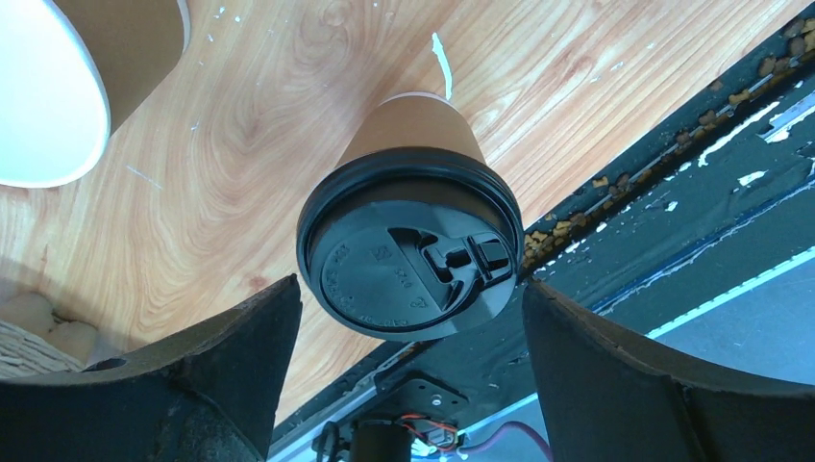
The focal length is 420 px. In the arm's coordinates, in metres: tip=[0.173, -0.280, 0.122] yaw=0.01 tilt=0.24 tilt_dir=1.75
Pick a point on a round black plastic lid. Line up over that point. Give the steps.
Round black plastic lid: at (411, 231)
Going straight down, the gripper lands at: (411, 283)
Gap right in the picture ≈ -0.001 m
Gap up in the picture ≈ 0.021 m
Picture right, in the arm's axes = (cos(yaw), sin(yaw)) = (cos(0.01), sin(0.01)) = (1.000, 0.010)
Picture up, in the arm's axes = (-sin(yaw), cos(yaw)) = (-0.010, 1.000)
Move = gap right × picture right + gap up × picture up = -0.001 × (1.000, 0.010) + 0.021 × (-0.010, 1.000) = (-0.001, 0.021) m
New position = tip + move = (0.173, -0.280) + (-0.001, 0.021) = (0.172, -0.259) m
Length of the move = √((-0.001)² + 0.021²) = 0.021 m
Lined up before moving (within 0.02 m)? 0.021 ≥ 0.02, so no
